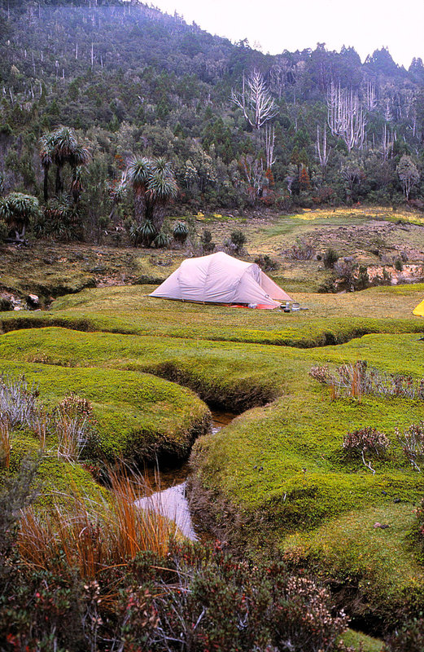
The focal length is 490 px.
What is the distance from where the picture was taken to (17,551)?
12.5ft

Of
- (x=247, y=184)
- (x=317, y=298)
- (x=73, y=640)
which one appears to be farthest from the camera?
(x=247, y=184)

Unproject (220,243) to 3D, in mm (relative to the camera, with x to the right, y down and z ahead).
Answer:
(656, -6662, 39812)

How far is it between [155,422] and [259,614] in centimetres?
530

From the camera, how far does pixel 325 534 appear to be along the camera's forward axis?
530cm

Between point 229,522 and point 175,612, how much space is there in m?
2.83

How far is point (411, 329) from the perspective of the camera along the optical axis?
16.7 meters

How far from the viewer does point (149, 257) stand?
1294 inches

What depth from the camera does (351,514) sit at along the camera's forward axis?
5555 mm

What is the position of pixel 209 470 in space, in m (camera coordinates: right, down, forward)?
(-0.04, 2.13, 7.27)

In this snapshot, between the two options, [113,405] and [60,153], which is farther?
[60,153]

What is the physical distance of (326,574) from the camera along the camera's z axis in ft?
15.8

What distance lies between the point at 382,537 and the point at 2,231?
95.8 ft

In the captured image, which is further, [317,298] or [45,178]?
[45,178]

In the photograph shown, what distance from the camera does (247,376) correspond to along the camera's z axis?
416 inches

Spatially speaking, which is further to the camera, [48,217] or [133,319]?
[48,217]

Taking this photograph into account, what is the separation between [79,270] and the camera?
28.1 meters

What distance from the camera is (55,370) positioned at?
424 inches

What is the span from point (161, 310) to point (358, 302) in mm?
9101

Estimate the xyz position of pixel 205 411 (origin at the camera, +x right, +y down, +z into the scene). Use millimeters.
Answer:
(-125, 1635, 9492)

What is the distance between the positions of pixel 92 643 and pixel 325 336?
43.3ft

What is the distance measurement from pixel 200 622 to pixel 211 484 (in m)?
3.57

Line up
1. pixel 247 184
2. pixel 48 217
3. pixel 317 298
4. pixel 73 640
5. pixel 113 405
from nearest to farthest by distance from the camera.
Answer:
pixel 73 640
pixel 113 405
pixel 317 298
pixel 48 217
pixel 247 184
